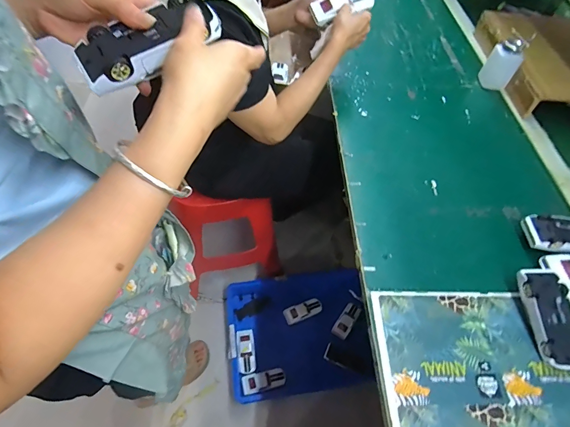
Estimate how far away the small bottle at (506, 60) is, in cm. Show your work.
Opposite edges: (518, 37), (486, 89)
Actual span ≈ 13.8 cm
Span in pixels = √((518 - 486)² + (89 - 37)²) = 61 px
Focal length ≈ 350 px
Depth = focal length × actual span / span in pixels = 350 × 13.8 / 61 = 79.2 cm
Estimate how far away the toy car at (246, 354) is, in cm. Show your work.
Opposite edges: (244, 330), (247, 374)
Actual span ≈ 14.4 cm
Span in pixels = √((247 - 244)² + (374 - 330)²) = 44 px
Depth = focal length × actual span / span in pixels = 350 × 14.4 / 44 = 114.5 cm
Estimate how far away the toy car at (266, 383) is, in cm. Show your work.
Opposite edges: (241, 386), (285, 376)
Actual span ≈ 13.9 cm
Span in pixels = √((285 - 241)² + (386 - 376)²) = 45 px
Depth = focal length × actual span / span in pixels = 350 × 13.9 / 45 = 108.1 cm
